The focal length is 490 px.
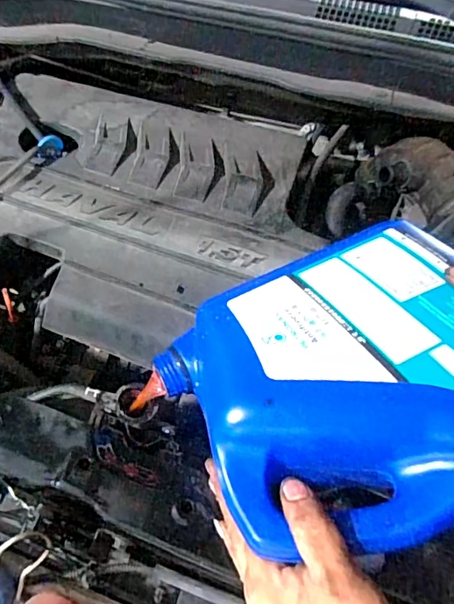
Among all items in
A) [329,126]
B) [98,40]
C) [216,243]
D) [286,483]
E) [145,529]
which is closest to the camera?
[286,483]

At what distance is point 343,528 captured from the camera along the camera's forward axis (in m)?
0.335

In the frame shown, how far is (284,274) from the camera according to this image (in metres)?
0.435

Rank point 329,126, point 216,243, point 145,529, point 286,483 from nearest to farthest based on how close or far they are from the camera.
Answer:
point 286,483, point 145,529, point 216,243, point 329,126

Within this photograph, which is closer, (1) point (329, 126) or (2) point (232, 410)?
(2) point (232, 410)

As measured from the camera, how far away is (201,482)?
42.2cm

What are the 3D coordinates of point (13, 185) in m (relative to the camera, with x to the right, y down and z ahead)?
(-0.298, -0.163, 0.631)

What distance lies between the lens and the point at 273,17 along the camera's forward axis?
623 mm

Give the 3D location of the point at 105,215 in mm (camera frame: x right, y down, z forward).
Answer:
(-166, -116, 631)

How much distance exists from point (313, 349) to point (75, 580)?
0.957 feet

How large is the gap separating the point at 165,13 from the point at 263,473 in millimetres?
608

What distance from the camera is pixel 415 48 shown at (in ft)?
2.077

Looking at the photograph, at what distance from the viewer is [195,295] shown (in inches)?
23.43

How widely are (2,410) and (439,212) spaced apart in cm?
58.0

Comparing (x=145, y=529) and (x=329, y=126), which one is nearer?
(x=145, y=529)

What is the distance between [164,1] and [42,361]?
0.514m

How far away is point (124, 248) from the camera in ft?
2.001

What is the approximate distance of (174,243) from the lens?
24.59 inches

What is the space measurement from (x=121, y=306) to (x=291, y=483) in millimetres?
310

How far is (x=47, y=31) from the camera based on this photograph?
0.699 metres

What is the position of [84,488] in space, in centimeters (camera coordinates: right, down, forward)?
(-12.2, 15.4, 40.4)

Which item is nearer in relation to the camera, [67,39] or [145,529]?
[145,529]

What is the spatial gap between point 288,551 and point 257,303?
176mm
